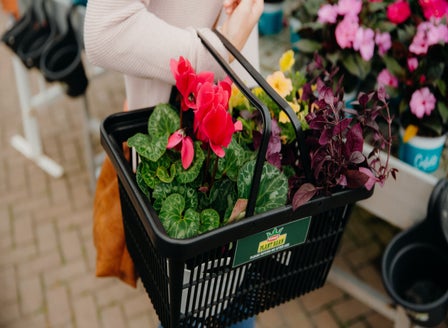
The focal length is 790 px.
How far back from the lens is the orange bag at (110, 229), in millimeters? around 1342 mm
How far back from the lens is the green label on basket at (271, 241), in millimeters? around 1087 mm
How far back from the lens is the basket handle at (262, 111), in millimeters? around 998 mm
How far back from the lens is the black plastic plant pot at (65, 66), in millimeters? around 2244 mm
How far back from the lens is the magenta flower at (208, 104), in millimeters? around 1004 mm
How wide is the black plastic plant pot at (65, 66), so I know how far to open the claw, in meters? around 0.160 m
